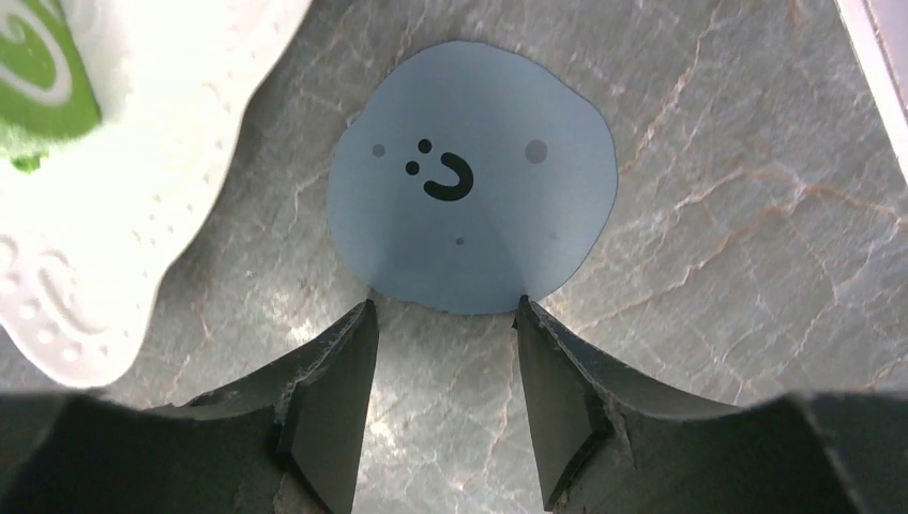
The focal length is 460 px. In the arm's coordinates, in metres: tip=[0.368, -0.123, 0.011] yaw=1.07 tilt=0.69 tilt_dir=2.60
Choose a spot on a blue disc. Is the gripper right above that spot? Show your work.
Blue disc: at (474, 176)
Where the gripper would land: (446, 306)
Offset right in the image ≈ 0.009 m
Offset up in the image ≈ 0.042 m
Image right, in the arm's axes = (cos(yaw), sin(yaw)) = (cos(1.07), sin(1.07)) = (0.480, 0.877)
Image up, in the arm's axes = (-sin(yaw), cos(yaw)) = (-0.877, 0.480)
Move = offset right * image right + offset up * image up = 0.009 * (0.480, 0.877) + 0.042 * (-0.877, 0.480) = (-0.033, 0.028) m
New position = tip + move = (0.368, -0.123) + (-0.033, 0.028) = (0.335, -0.095) m
Length of the move = sqrt((-0.033)^2 + 0.028^2) = 0.043 m
Lined up (within 0.02 m)? 0.043 >= 0.02, so no
